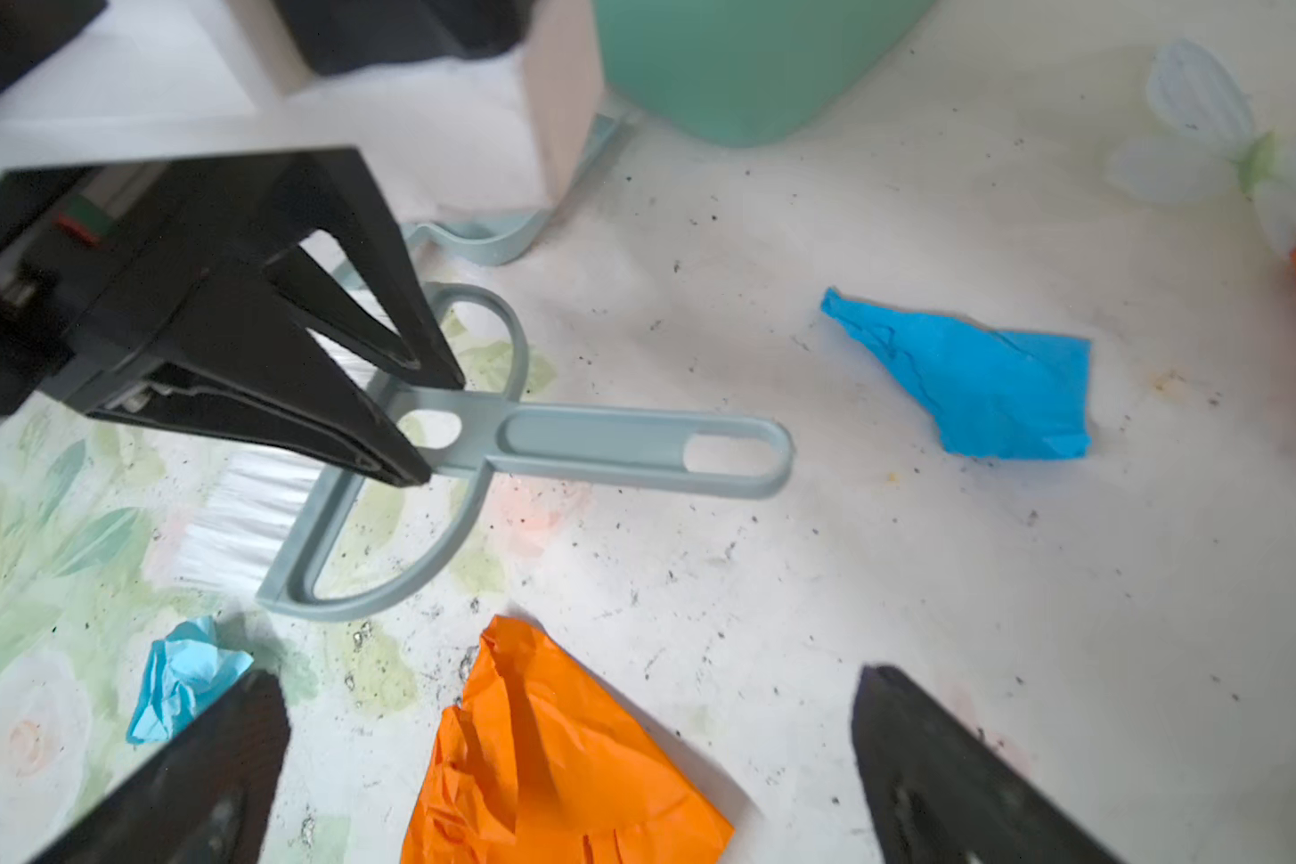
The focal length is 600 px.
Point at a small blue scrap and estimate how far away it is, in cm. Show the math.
Pixel: (998, 387)
Opposite edges: (942, 443), (966, 321)
Span in the image = √((966 - 942)² + (443 - 321)²) = 124 px
Physical span ≈ 4.7 cm
Distance = focal length · physical span / span in the image = 600 · 4.7 / 124 = 22.7 cm
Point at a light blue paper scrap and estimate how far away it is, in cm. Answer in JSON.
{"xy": [191, 672], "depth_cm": 25.8}
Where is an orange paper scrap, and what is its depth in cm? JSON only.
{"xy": [553, 784], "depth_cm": 21.4}
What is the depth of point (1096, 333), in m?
0.236
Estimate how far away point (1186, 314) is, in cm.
23.0
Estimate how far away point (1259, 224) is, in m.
0.236
